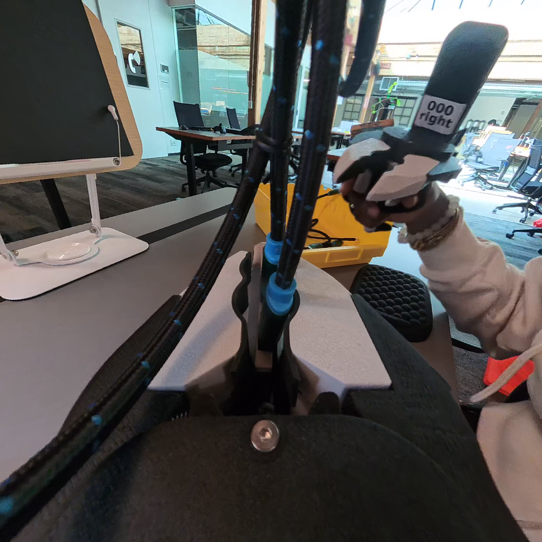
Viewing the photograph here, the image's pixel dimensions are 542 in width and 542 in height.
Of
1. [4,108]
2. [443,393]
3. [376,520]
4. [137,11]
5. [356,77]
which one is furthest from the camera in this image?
[137,11]

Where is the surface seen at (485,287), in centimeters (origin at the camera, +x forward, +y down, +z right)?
(32.0, 2.1, 28.5)

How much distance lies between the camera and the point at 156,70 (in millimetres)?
4423

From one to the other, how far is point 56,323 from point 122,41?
5.597 metres

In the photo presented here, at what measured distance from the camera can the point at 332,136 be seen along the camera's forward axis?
497.3 cm

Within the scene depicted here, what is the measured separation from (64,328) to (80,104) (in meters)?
0.339

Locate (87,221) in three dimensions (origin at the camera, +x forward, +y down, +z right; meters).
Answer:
(2.160, -0.454, -1.691)

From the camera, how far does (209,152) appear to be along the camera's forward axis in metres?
4.381

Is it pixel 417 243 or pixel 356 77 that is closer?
pixel 356 77

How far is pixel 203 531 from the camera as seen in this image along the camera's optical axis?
38 mm

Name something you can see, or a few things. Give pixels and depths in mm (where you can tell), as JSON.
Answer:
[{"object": "grey HDMI switch", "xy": [257, 298]}, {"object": "yellow bin", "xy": [337, 234]}, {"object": "white stand", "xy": [61, 259], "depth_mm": 408}]

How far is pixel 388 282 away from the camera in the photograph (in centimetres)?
43.2

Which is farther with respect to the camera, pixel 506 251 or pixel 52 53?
pixel 506 251

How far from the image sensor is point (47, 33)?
0.327 metres

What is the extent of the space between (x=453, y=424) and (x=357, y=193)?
251mm

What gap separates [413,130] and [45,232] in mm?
2599

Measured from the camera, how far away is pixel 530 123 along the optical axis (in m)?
4.888

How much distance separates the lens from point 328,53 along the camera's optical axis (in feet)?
0.160
